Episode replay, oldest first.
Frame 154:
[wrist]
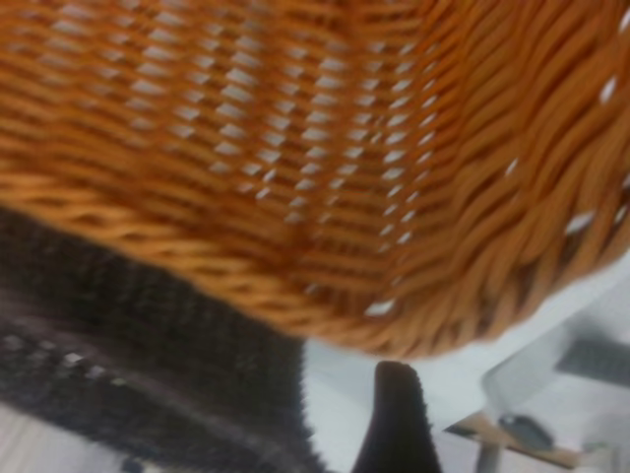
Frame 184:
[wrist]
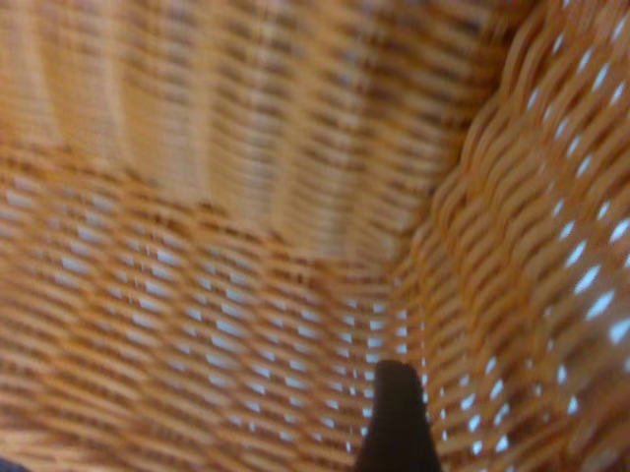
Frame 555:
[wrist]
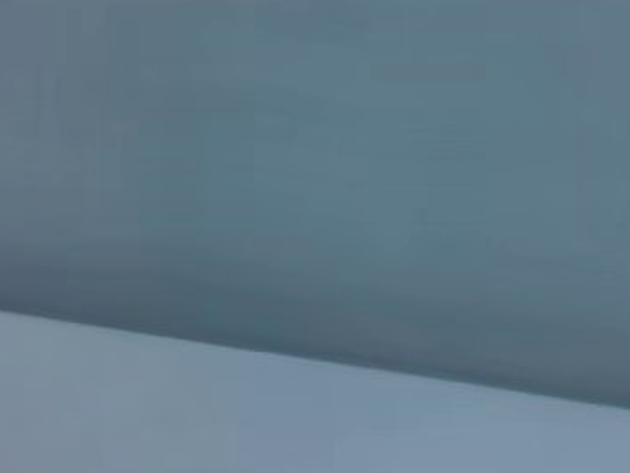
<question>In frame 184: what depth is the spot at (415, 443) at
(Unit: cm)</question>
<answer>8.6 centimeters</answer>
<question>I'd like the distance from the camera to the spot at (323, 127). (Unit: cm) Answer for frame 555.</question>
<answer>86.7 centimeters</answer>
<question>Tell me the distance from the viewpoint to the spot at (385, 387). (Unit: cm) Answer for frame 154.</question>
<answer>11.0 centimeters</answer>
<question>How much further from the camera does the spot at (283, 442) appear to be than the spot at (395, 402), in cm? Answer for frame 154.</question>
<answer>19.4 centimeters</answer>
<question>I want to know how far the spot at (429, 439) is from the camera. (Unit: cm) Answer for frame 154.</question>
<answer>8.9 centimeters</answer>
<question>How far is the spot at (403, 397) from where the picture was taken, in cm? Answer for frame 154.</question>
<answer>10.2 centimeters</answer>
